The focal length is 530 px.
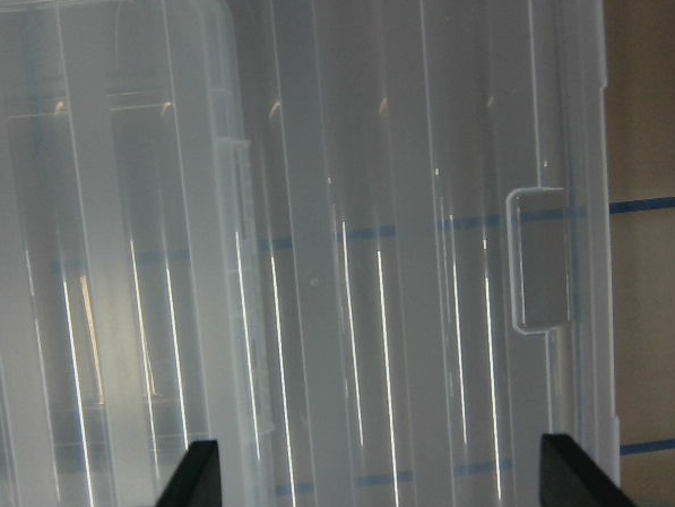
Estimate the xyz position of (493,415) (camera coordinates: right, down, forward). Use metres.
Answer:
(0.152, 0.158, 0.509)

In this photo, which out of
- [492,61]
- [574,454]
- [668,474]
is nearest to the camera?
[574,454]

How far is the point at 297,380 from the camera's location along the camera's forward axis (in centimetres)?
50.0

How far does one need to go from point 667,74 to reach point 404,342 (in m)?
0.350

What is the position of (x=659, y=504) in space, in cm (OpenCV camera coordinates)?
(32.0, 24.9, 51.6)

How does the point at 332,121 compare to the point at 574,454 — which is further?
the point at 332,121

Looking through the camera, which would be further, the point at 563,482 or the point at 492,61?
the point at 492,61

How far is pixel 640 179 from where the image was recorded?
495 mm

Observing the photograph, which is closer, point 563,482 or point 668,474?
point 563,482

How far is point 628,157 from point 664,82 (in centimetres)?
7.7

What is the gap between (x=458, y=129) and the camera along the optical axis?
1.598ft

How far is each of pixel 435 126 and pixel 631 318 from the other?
10.40 inches

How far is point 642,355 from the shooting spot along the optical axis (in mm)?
508

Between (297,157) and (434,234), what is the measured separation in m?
0.146

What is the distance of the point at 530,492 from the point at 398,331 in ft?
0.687

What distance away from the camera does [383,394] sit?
0.505 metres

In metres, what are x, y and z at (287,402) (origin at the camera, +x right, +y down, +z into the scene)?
(-0.048, 0.142, 0.502)

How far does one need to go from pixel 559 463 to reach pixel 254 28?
1.463ft

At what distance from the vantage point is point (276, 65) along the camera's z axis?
0.478 meters

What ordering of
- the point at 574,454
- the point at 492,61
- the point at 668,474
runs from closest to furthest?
1. the point at 574,454
2. the point at 492,61
3. the point at 668,474

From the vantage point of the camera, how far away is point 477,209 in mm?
494

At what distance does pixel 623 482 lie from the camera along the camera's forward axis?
20.36 inches

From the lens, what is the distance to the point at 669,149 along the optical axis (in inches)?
19.42
